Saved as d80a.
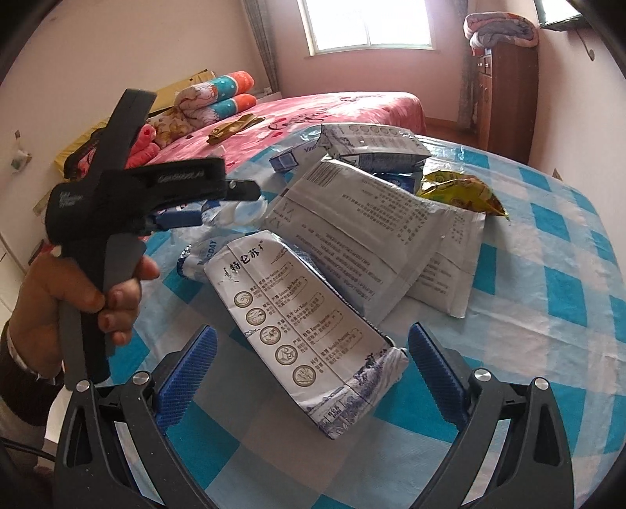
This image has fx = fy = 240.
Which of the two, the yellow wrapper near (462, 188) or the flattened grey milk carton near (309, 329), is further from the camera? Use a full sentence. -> Seen from the camera, of the yellow wrapper near (462, 188) and the flattened grey milk carton near (309, 329) the further one is the yellow wrapper.
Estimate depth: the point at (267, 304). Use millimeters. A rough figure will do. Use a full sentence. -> Judging by eye, the point at (267, 304) is 127 mm from the camera.
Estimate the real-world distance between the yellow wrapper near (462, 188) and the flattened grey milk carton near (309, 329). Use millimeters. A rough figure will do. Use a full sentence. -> Taking depth into account, the yellow wrapper near (462, 188) and the flattened grey milk carton near (309, 329) are 171 mm apart.
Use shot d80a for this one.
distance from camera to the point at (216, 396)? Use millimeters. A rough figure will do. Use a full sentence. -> Judging by eye, the point at (216, 396) is 127 mm from the camera.
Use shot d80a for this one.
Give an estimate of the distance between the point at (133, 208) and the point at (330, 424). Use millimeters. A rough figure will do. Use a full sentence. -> The point at (133, 208) and the point at (330, 424) sit about 150 mm from each other.
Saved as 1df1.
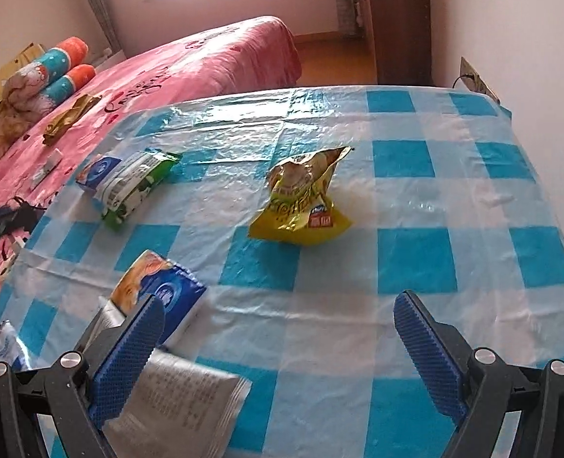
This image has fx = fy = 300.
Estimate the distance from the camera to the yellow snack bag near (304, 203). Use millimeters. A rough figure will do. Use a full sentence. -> The camera is separated from the yellow snack bag near (304, 203) by 210 mm.
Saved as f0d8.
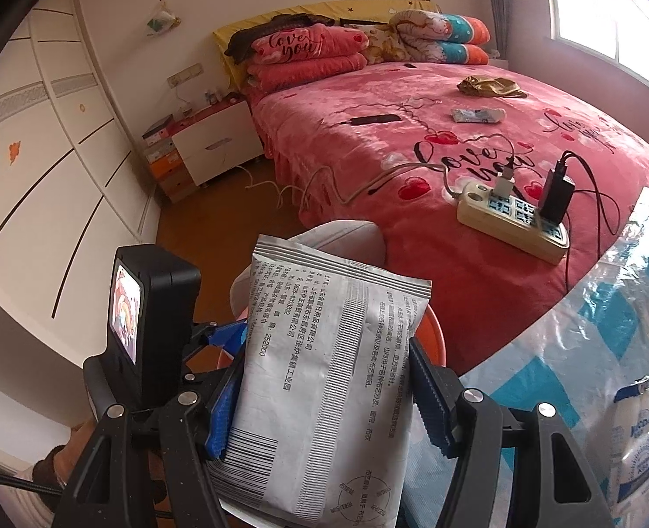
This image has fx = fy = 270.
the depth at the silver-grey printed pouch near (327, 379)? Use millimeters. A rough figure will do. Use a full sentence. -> Seen from the camera, the silver-grey printed pouch near (327, 379) lies at a depth of 91 mm.
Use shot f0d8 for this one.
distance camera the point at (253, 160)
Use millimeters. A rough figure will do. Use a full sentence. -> The picture puts the point at (253, 160) at a depth of 1616 mm.
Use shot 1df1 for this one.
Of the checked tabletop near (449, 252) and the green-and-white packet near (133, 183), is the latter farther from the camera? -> yes
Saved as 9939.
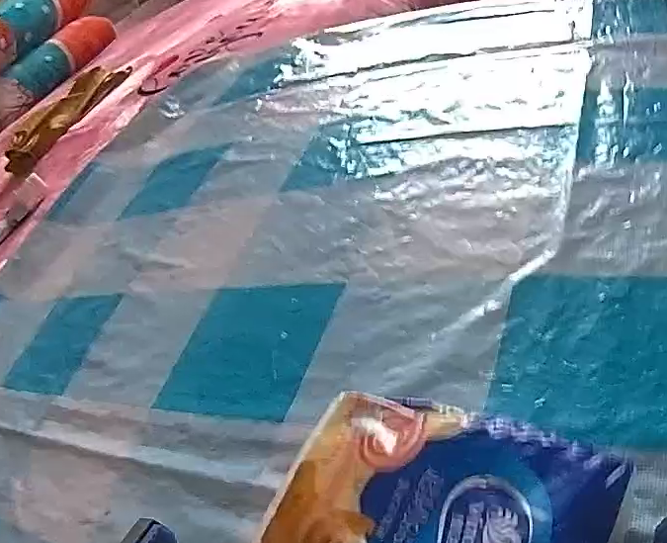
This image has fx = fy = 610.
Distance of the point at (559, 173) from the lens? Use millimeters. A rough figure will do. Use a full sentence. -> From the lens, the point at (559, 173) is about 199 mm away.
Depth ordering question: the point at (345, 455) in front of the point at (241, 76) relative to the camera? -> yes
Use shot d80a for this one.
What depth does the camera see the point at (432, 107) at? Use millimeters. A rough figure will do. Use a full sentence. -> The point at (432, 107) has a depth from the camera of 1888 mm.
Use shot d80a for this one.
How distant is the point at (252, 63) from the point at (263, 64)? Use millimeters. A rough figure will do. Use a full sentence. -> The point at (263, 64) and the point at (252, 63) sit about 150 mm from each other.
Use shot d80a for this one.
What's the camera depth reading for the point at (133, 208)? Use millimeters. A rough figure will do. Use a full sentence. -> The point at (133, 208) appears at a camera distance of 105 mm.
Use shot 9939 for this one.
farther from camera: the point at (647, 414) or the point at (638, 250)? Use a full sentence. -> When the point at (647, 414) and the point at (638, 250) are compared by camera distance, the farther is the point at (638, 250).
